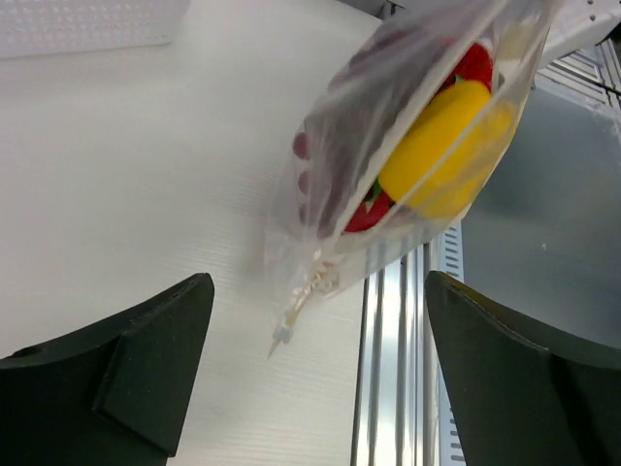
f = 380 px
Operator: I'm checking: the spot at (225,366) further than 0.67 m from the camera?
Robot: no
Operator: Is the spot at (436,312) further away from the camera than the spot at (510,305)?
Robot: no
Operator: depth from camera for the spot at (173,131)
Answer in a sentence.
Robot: The distance from the camera to the spot at (173,131) comes out to 0.417 m.
